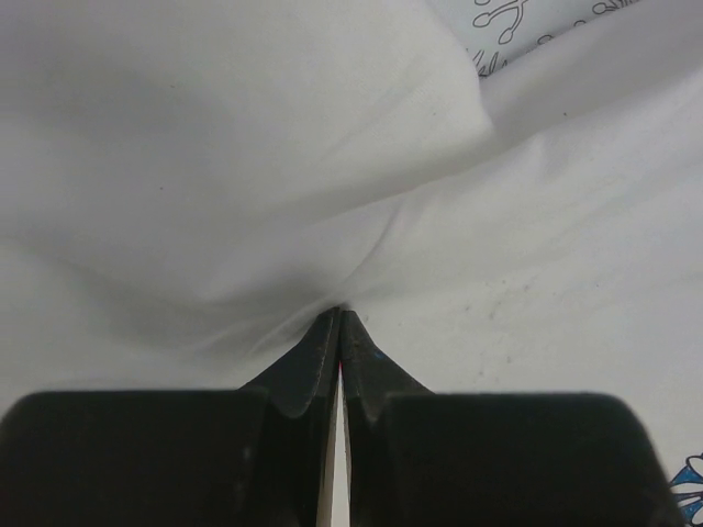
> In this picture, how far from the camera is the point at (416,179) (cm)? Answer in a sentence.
Along the camera's viewing axis, the point at (416,179) is 13.6 centimeters out.
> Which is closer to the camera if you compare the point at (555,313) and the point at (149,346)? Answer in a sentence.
Between the point at (555,313) and the point at (149,346), the one that comes first in depth is the point at (149,346).
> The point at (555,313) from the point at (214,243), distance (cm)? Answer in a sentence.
The segment joining the point at (555,313) and the point at (214,243) has a length of 13.8 centimeters.
